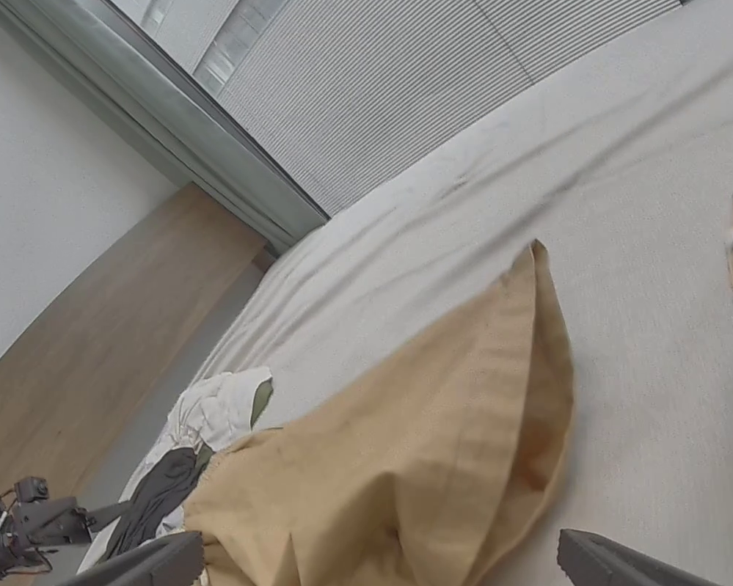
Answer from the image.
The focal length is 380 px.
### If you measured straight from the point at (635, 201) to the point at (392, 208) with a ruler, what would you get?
The distance of the point at (635, 201) from the point at (392, 208) is about 58.5 cm.

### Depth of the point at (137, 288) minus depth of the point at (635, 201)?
The distance from the camera to the point at (137, 288) minus the distance to the point at (635, 201) comes out to 83.3 cm.

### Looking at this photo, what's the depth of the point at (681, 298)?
The camera's distance to the point at (681, 298) comes out to 18.6 cm.

